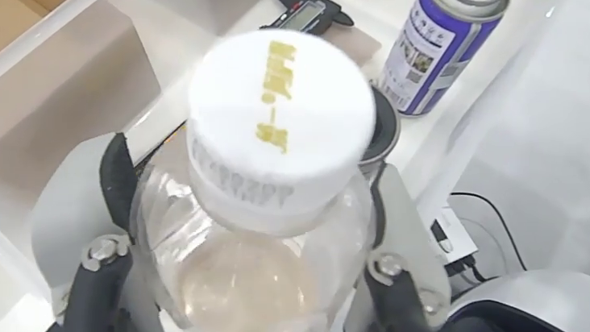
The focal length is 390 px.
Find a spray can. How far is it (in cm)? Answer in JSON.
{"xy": [463, 0], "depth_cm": 18.5}
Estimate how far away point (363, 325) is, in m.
0.090
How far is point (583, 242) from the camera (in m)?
0.945
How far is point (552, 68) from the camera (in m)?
1.183
